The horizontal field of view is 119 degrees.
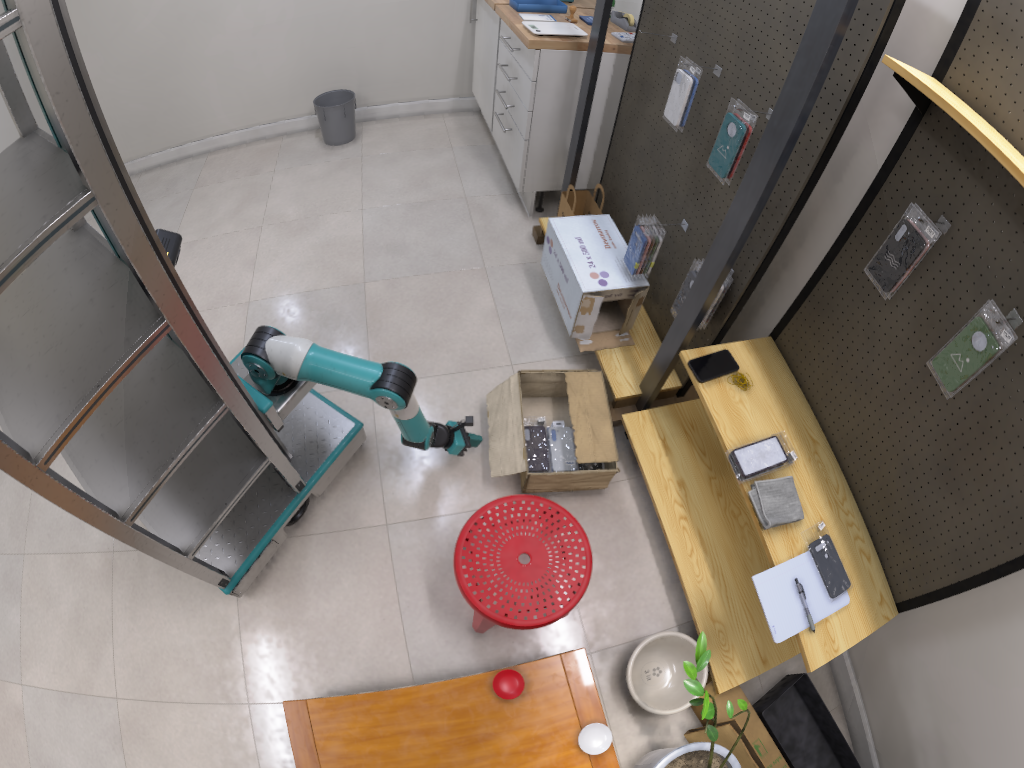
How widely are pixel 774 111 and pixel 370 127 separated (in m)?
2.51

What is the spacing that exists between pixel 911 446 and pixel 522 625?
1005 mm

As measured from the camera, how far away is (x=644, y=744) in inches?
43.45

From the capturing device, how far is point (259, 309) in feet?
5.92

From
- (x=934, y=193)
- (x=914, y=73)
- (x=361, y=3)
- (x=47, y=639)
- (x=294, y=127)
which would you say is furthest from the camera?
(x=294, y=127)

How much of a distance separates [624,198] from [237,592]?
6.121ft

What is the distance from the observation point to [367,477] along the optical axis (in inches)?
58.40

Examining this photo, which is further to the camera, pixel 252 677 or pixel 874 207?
pixel 252 677

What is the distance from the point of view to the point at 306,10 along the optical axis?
1949 mm

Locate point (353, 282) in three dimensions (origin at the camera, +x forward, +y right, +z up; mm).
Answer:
(1913, -644, 413)

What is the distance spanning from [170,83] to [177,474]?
2.44 meters

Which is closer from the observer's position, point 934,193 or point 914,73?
point 914,73

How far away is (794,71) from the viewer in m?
0.67

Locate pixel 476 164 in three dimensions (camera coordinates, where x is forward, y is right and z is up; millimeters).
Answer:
(2433, -187, 1159)

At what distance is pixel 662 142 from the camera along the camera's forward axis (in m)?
1.42

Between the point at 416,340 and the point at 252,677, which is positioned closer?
the point at 252,677

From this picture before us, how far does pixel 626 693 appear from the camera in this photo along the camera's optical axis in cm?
118.8

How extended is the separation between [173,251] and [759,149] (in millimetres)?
1307

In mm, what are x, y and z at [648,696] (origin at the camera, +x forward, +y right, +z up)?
(1174, 387, -887)

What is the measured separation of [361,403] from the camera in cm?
162.2

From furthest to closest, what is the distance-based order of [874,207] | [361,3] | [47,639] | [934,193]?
[361,3] > [47,639] > [874,207] > [934,193]

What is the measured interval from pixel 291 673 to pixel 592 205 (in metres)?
1.95

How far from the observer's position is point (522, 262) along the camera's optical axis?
2045 millimetres
